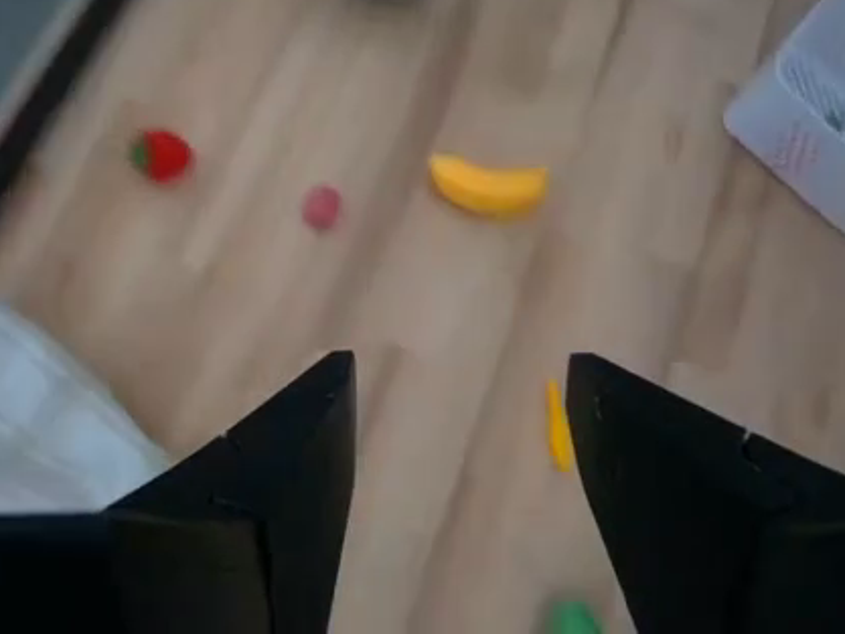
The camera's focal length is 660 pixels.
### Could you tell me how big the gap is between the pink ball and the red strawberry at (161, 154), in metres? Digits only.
0.090

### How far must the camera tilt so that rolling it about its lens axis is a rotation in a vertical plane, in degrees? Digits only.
75

